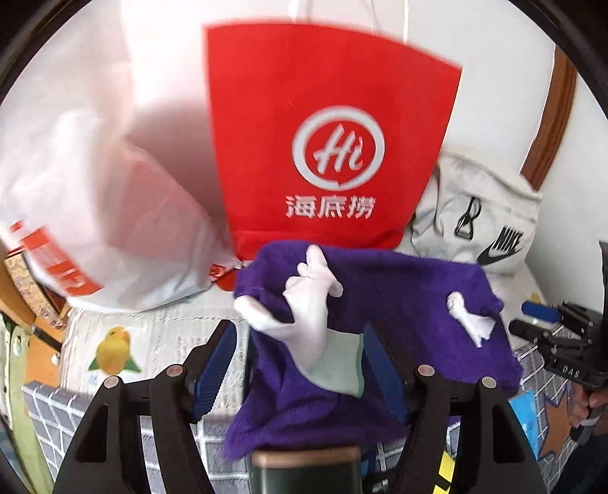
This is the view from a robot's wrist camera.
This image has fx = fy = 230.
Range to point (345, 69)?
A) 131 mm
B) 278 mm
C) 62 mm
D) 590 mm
A

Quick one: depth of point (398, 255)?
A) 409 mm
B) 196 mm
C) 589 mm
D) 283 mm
D

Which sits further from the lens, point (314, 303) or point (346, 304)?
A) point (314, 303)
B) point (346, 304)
B

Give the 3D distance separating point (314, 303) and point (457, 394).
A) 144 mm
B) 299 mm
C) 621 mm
A

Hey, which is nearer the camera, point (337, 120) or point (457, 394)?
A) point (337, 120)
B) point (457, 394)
B

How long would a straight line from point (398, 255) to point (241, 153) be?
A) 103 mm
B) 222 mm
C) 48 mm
B

